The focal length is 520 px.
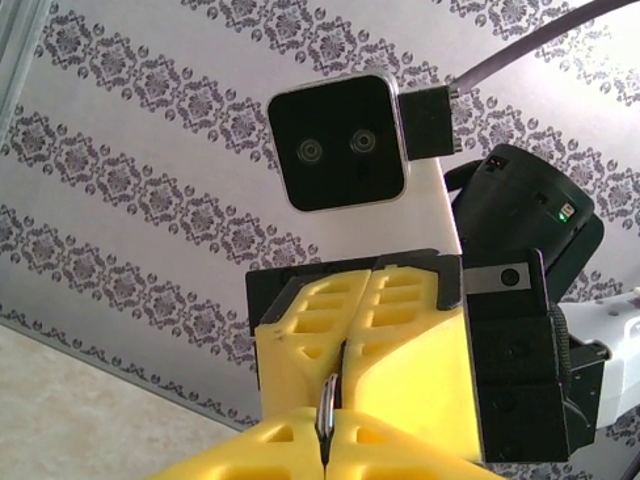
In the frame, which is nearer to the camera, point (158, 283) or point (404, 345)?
point (404, 345)

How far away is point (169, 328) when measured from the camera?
712 millimetres

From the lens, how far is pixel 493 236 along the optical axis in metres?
0.233

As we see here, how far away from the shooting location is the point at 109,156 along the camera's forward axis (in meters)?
0.670

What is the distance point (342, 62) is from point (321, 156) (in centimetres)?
50.8

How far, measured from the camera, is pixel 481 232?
9.25 inches

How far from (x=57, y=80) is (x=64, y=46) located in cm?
4.3

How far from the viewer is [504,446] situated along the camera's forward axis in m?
0.158

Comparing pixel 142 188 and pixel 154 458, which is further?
pixel 142 188

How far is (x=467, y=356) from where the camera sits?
0.112 m

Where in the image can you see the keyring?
(328, 404)

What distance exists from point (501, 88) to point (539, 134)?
76 millimetres

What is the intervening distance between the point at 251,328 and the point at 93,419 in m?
0.448

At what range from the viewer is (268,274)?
0.602 ft

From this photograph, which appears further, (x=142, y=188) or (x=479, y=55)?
(x=142, y=188)

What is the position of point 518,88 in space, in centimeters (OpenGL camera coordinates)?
(24.7, 18.8, -64.2)

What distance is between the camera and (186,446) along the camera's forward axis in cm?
57.0

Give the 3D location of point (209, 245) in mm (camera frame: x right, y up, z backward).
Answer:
(-147, -8, -689)
